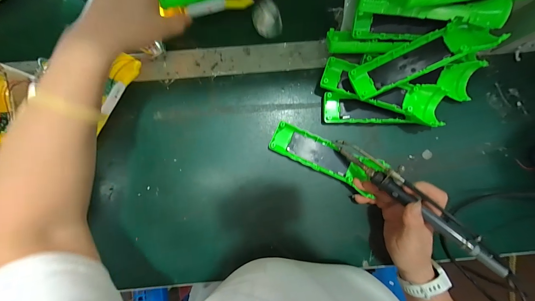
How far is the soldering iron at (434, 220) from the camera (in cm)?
26.9
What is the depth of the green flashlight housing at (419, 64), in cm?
28.9
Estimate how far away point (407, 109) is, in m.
0.308
